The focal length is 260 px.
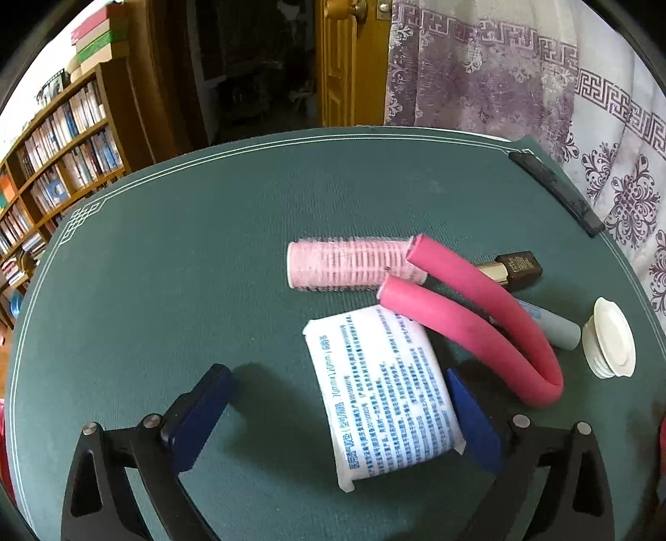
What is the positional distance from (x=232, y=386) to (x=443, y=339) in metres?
0.108

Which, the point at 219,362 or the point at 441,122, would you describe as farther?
the point at 441,122

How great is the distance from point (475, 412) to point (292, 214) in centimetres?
16.3

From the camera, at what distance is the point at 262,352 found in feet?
0.396

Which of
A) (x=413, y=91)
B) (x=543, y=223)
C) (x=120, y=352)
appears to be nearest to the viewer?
(x=120, y=352)

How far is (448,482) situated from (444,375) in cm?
5.4

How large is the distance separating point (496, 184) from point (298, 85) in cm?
305.2

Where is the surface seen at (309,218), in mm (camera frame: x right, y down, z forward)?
(-20, -52, 174)

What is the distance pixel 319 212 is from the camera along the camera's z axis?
17.7 cm

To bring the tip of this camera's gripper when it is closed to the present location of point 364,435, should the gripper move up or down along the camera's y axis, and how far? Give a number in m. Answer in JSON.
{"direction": "down", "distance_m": 0.018}

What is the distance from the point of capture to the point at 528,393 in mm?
91

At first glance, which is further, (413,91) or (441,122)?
(441,122)

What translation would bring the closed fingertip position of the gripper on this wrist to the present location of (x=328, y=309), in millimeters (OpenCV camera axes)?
(-4, -26, 4)

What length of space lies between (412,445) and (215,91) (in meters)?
3.000

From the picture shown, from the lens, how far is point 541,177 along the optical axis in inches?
9.25

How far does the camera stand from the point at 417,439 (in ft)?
0.268

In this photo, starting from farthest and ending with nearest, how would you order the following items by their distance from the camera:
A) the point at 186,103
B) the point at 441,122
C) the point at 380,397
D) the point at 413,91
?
the point at 186,103, the point at 441,122, the point at 413,91, the point at 380,397

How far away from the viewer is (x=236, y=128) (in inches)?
85.30

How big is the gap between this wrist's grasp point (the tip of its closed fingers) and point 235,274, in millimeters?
78

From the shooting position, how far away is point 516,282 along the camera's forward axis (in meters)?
0.131

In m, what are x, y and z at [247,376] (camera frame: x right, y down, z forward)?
(-0.043, 0.040, 0.114)

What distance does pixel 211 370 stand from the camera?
9.9 cm

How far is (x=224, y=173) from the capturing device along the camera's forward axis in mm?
212

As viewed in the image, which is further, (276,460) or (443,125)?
(443,125)

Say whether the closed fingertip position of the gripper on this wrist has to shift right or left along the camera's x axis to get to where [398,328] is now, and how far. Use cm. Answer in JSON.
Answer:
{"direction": "right", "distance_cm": 2.7}

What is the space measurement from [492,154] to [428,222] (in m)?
0.218

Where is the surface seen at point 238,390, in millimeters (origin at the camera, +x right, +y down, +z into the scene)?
(-47, 46, 110)
